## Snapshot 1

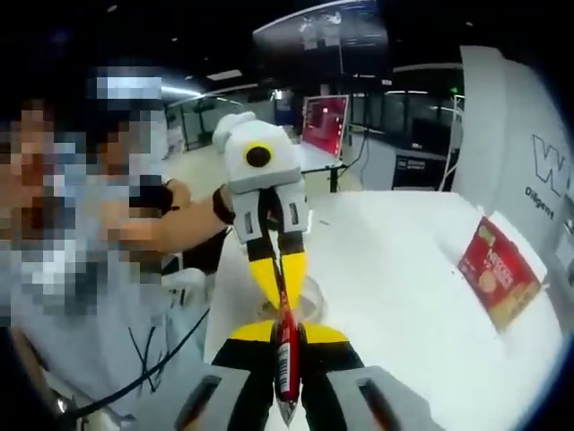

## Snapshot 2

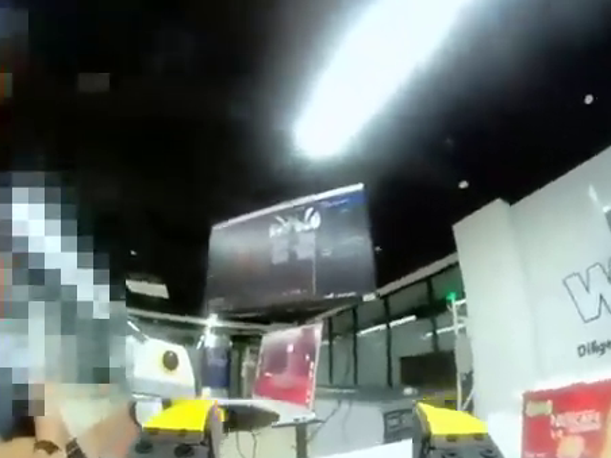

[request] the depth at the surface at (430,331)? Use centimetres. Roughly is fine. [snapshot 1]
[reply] 25 centimetres
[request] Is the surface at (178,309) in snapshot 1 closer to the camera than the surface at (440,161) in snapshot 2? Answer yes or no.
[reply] yes
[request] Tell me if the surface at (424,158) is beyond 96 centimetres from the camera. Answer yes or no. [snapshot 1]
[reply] yes
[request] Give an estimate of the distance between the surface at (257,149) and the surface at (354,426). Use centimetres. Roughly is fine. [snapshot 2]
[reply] 250 centimetres
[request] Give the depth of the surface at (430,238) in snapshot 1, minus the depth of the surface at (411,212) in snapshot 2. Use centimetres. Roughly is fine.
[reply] -239 centimetres
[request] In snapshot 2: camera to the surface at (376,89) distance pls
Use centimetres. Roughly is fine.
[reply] 155 centimetres
